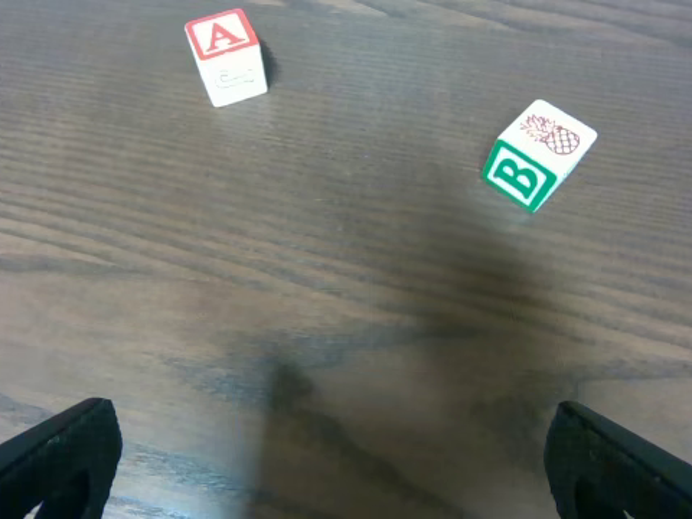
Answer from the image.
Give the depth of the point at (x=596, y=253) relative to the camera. Around 20.8 centimetres.
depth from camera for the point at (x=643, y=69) Around 25.6 centimetres.
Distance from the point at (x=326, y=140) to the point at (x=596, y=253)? Around 13.4 centimetres.
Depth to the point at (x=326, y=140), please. Around 23.4 centimetres.
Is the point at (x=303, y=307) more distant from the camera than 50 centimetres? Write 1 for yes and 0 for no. 0
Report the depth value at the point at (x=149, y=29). Around 27.0 centimetres.
